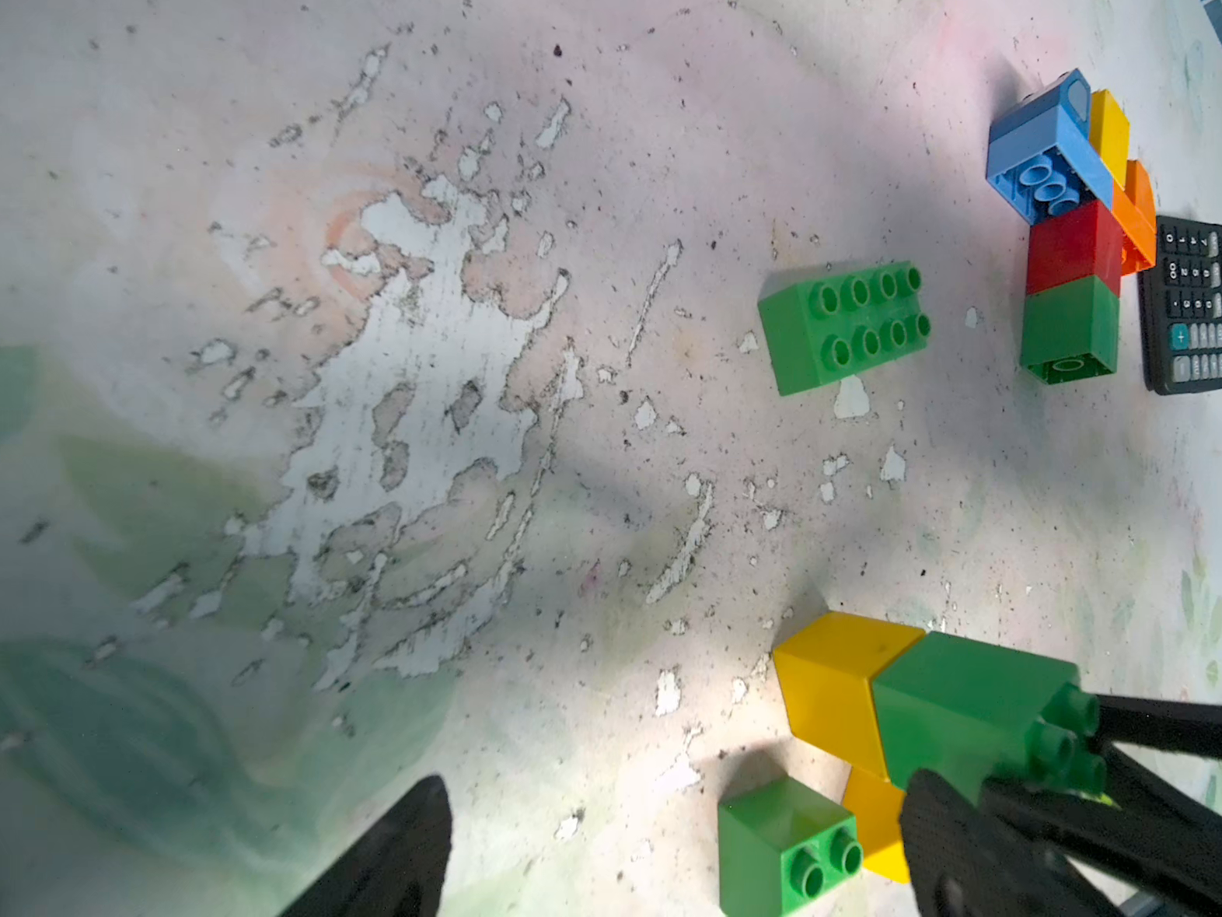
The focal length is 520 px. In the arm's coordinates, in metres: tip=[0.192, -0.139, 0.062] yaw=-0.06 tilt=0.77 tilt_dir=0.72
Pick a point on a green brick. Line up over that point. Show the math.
Green brick: at (842, 325)
Spot straight below the gripper: (566, 697)
Offset right in the image ~ 0.088 m
Offset up in the image ~ 0.103 m
Image right, in the arm's axes = (cos(yaw), sin(yaw)) = (cos(-0.06), sin(-0.06)) = (0.998, -0.060)
Image up, in the arm's axes = (-sin(yaw), cos(yaw)) = (0.060, 0.998)
Move = offset right * image right + offset up * image up = 0.088 * (0.998, -0.060) + 0.103 * (0.060, 0.998) = (0.094, 0.098) m
New position = tip + move = (0.192, -0.139) + (0.094, 0.098) = (0.286, -0.041) m
Distance to move = sqrt(0.094**2 + 0.098**2) = 0.136 m
Already lined up (within 0.02 m)? 0.136 >= 0.02, so no
